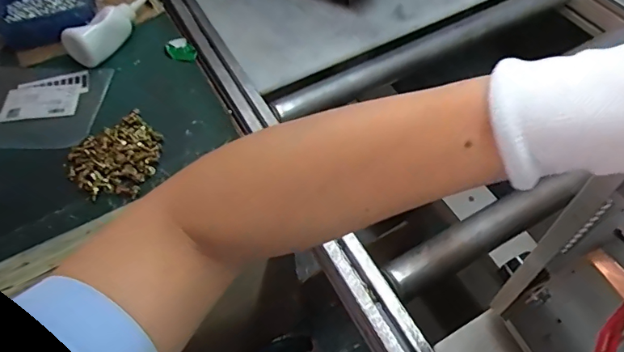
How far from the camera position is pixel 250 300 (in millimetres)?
826

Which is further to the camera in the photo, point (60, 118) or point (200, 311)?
point (60, 118)

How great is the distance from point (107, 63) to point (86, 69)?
3.2cm

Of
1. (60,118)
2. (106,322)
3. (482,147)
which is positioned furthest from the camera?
(60,118)

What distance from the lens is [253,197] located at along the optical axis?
0.24 metres

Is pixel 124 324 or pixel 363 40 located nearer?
pixel 124 324

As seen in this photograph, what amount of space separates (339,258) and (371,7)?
0.45m

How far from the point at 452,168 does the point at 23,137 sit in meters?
0.65

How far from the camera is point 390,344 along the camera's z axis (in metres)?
0.47

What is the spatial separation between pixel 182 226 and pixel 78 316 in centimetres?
6.3

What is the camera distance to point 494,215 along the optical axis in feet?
1.84

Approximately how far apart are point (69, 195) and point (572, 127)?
22.62 inches

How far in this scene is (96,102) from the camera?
0.66 meters

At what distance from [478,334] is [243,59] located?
52.1 centimetres

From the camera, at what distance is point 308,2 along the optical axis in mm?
779

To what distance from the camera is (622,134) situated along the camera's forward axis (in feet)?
0.51

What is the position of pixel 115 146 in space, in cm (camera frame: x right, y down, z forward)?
(-25.3, -3.8, 58.8)

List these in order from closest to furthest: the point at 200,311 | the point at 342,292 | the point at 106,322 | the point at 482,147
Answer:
the point at 482,147 → the point at 106,322 → the point at 200,311 → the point at 342,292

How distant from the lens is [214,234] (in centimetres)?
24.1

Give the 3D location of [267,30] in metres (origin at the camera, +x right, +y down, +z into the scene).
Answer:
(-0.074, -0.244, 0.758)

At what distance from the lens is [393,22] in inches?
29.57

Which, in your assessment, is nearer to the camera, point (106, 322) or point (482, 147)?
point (482, 147)

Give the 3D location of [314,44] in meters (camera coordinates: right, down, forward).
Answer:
(0.005, -0.211, 0.730)
